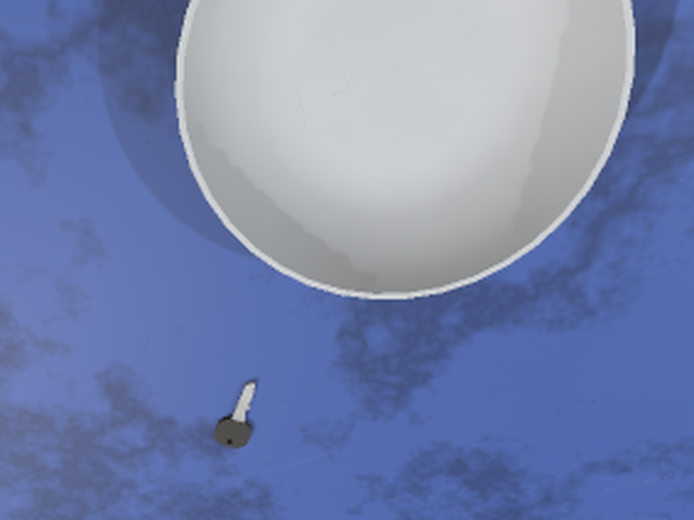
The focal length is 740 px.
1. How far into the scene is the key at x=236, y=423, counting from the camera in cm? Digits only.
43.0
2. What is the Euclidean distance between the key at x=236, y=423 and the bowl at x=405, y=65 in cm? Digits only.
22.2
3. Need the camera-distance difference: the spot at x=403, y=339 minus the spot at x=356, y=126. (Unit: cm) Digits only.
5.9
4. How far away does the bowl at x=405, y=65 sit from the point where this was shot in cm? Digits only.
34.1
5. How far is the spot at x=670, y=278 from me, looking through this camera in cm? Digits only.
39.9
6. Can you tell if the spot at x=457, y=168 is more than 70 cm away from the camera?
No.
